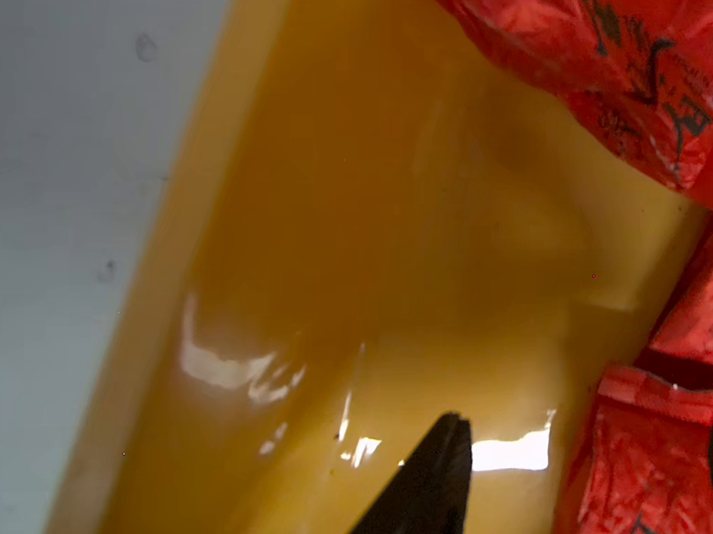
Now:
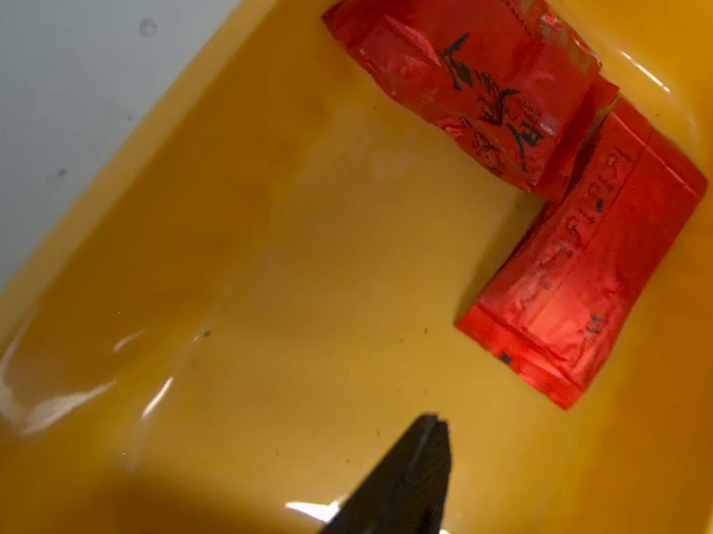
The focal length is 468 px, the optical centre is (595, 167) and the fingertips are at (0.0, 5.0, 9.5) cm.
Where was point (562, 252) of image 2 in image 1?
out of view
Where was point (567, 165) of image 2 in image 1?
out of view
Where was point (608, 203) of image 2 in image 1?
out of view
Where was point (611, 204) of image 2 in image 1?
out of view
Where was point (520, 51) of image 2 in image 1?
out of view
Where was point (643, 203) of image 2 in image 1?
out of view
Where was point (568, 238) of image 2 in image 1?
out of view
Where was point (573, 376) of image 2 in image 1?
out of view
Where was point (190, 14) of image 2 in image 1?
[194, 11]
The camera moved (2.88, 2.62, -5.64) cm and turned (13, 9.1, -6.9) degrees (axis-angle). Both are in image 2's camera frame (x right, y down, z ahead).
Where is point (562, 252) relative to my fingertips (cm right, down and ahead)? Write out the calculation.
Same point in image 1: out of view, so can't triangulate
Depth ≈ 16.9 cm
Right of the camera ≈ -1.2 cm
Down from the camera ≈ 2.9 cm
Offset = (right, down, depth) - fingertips = (-1.2, 2.9, 16.9) - (0.0, 5.0, 9.5) = (-1.2, -2.1, 7.4) cm
Would the fingertips close on that exact spot? no
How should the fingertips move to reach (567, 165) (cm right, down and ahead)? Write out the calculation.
Same point in image 1: out of view, so can't triangulate
Depth ≈ 17.3 cm
Right of the camera = (x - centre x) * depth / focal length = (567 - 595) * 17.3 / 468 = -1.0 cm
Down from the camera = (y - centre y) * depth / focal length = (165 - 167) * 17.3 / 468 = -0.1 cm
Offset = (right, down, depth) - fingertips = (-1.0, -0.1, 17.3) - (0.0, 5.0, 9.5) = (-1.0, -5.1, 7.8) cm
Would the fingertips close on that exact spot? no
